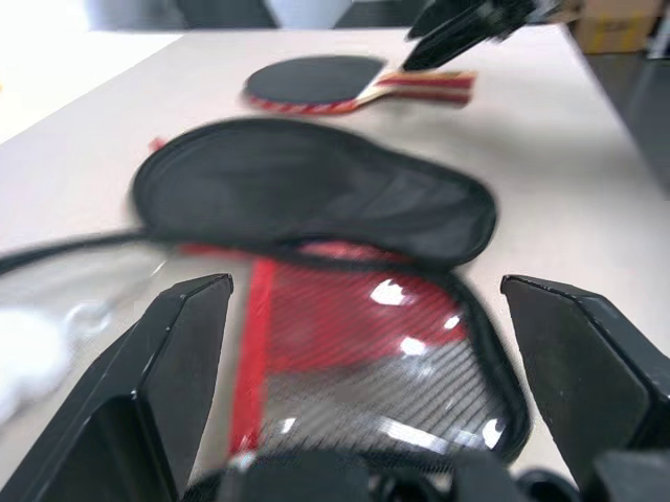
Say the depth of the table tennis paddle at pixel (x=325, y=81).
18.1 in
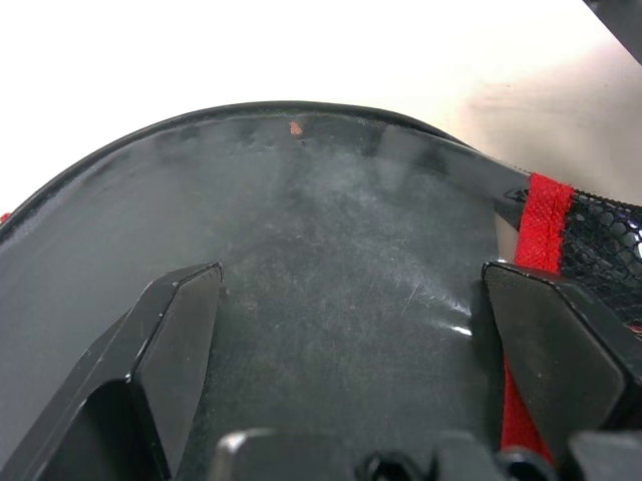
Say the depth of the spot at (x=242, y=291).
4.3 in
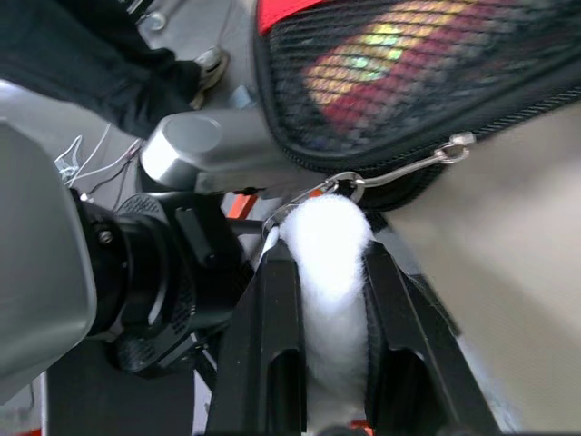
Say the depth of the white fluffy tuft at pixel (x=321, y=227).
3.2 in
